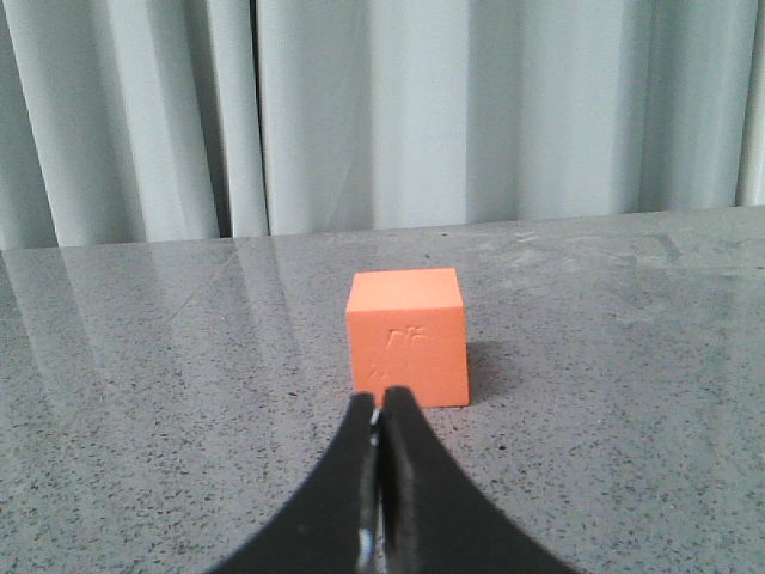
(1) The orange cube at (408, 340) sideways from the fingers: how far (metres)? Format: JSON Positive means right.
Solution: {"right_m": 0.011}
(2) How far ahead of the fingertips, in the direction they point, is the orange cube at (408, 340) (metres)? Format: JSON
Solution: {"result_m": 0.176}
